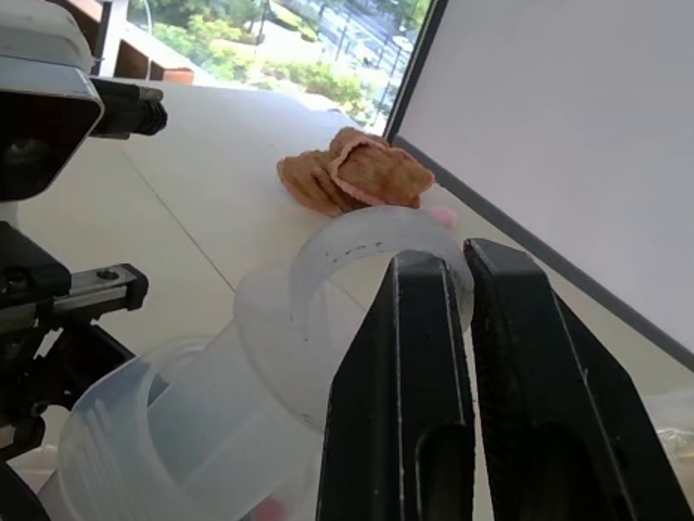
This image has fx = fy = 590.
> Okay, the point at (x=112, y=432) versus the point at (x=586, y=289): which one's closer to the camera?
I'd say the point at (x=112, y=432).
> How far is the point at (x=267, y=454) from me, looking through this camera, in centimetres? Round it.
The point at (x=267, y=454) sits about 12 centimeters away.
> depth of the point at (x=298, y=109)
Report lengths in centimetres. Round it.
Around 83 centimeters.
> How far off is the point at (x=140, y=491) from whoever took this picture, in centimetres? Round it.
Close to 13 centimeters.
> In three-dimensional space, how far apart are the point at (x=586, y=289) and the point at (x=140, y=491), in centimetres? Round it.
They're about 73 centimeters apart.
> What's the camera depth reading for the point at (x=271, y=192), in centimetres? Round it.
The camera is 62 centimeters from the point at (x=271, y=192).
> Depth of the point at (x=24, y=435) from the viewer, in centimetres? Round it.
Depth: 16 centimeters.
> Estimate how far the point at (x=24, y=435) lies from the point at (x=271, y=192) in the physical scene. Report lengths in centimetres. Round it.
Roughly 47 centimeters.
